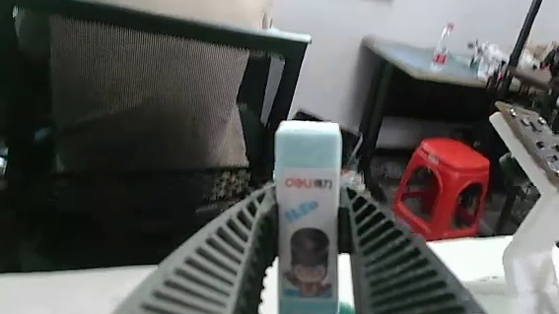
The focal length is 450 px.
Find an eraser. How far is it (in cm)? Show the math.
Pixel: (308, 156)
Endpoints: (278, 231), (337, 231)
Size in pixels = 337 - 278 = 59 px
True size ≈ 1.6 cm
Distance = focal length × true size / size in pixels = 450 × 1.6 / 59 = 12.2 cm
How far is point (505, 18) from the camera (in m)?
2.845
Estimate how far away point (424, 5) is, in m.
2.683
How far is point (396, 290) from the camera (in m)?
0.090
